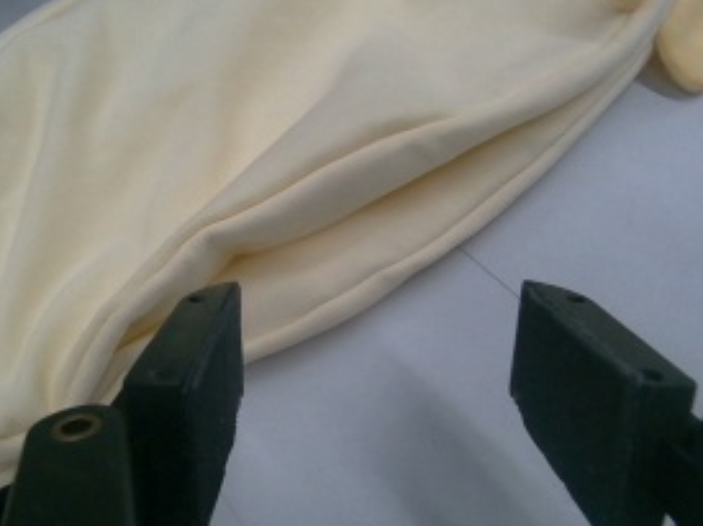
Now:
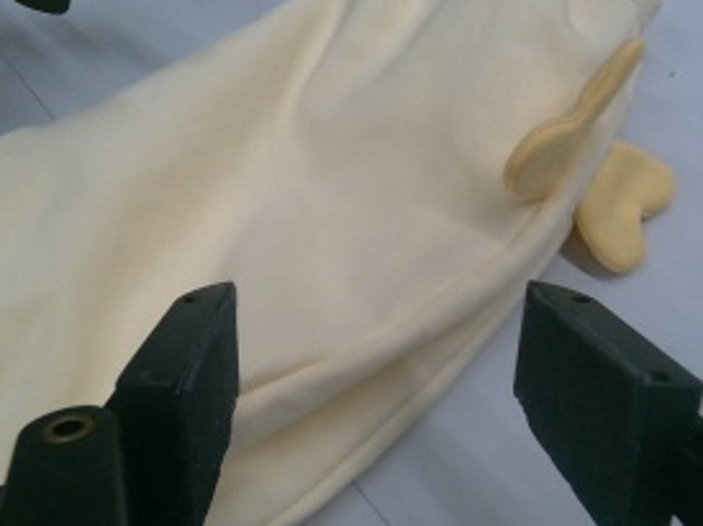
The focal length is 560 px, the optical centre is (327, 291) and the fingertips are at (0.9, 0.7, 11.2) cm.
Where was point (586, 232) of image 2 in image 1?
[664, 53]
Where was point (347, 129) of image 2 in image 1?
out of view
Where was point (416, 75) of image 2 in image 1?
out of view
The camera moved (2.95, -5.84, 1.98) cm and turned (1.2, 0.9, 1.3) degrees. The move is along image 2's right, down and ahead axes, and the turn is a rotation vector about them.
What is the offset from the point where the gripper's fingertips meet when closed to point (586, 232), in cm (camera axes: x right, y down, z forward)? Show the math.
Same point in image 1: (664, 53)
Lens distortion: small
Without the rotation = (664, 53) rotated by (-1.2, -0.9, -1.3) degrees = (644, 61)
Disparity in y = 61 - 232 = -171 px
Pixels from centre = 61 - 291 = -230 px
Depth = (focal length * move down - pixels from centre * move ahead) / disparity = (560 * (-5.84) - (-230) * 1.98) / (-171) = (-3270.4 - (-455.4)) / (-171) = -2815 / (-171) = 16.5 cm
Right of the camera = (x - centre x) * depth / focal length = (586 - 327) * 16.5 / 560 = 7.6 cm
Down from the camera = (y - centre y) * depth / focal length = (232 - 291) * 16.5 / 560 = -1.7 cm
From the fingertips = (right, down, depth) - fingertips = (7.6, -1.7, 16.5) - (0.9, 0.7, 11.2) = (6.7, -2.4, 5.3) cm
Would closing now pinch that exact spot? no
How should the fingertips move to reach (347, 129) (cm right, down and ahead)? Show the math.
Same point in image 1: out of view, so can't triangulate
Depth by eye ≈ 18.7 cm
Right of the camera = (x - centre x) * depth / focal length = (347 - 327) * 18.7 / 560 = 0.7 cm
Down from the camera = (y - centre y) * depth / focal length = (129 - 291) * 18.7 / 560 = -5.4 cm
From the fingertips = (right, down, depth) - fingertips = (0.7, -5.4, 18.7) - (0.9, 0.7, 11.2) = (-0.2, -6.1, 7.5) cm
Would closing now pinch that exact spot? no
